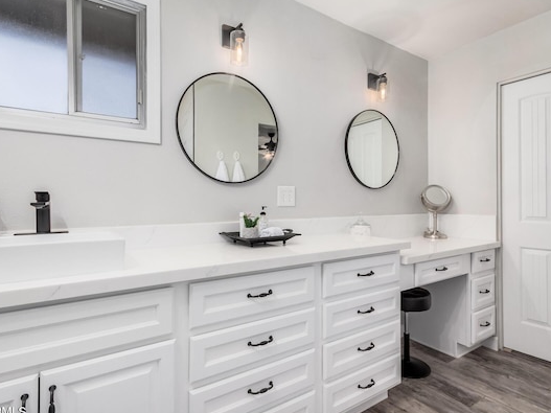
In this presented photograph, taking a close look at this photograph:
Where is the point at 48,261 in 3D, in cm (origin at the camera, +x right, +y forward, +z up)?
(-66, 95, -16)

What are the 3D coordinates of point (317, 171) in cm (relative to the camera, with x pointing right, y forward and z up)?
(29, 217, 24)

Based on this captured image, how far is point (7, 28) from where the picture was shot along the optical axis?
1362 millimetres

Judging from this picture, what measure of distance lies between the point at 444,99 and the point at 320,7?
1402mm

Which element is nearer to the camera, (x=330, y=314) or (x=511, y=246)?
(x=330, y=314)

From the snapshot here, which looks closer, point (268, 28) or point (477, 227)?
point (268, 28)

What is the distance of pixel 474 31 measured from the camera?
95.2 inches

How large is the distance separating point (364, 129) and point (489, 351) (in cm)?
196

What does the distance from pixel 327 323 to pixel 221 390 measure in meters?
0.54

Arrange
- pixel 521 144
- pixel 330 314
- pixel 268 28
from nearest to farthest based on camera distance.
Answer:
pixel 330 314 < pixel 268 28 < pixel 521 144

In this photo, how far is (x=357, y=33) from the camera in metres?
2.38

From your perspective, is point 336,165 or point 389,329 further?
point 336,165

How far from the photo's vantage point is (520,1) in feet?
6.72

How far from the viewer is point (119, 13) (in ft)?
5.18

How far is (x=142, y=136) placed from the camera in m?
1.58

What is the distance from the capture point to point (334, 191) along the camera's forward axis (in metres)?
2.25

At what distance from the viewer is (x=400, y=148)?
2680 mm

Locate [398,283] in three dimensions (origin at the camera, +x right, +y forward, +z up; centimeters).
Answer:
(69, 175, -43)

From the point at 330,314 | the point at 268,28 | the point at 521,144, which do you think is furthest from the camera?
the point at 521,144

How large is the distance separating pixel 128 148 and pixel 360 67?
177 cm

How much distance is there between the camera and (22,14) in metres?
1.39

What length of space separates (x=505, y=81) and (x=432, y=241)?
4.37ft

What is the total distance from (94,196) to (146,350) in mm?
789
